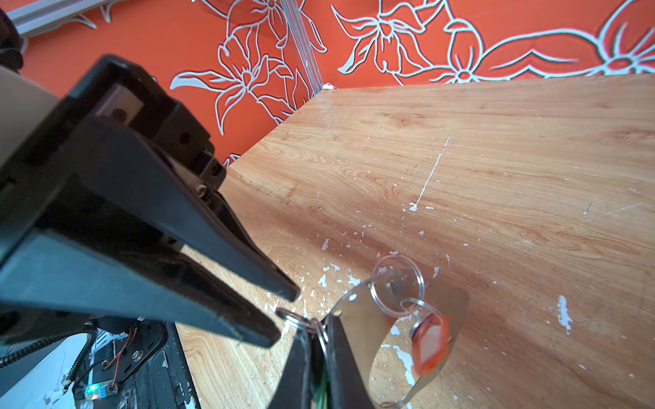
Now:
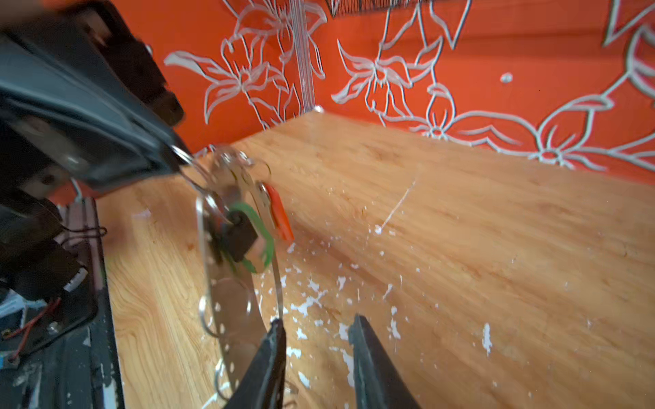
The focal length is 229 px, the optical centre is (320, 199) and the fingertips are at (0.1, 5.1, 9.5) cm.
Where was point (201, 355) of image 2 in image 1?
[260, 366]
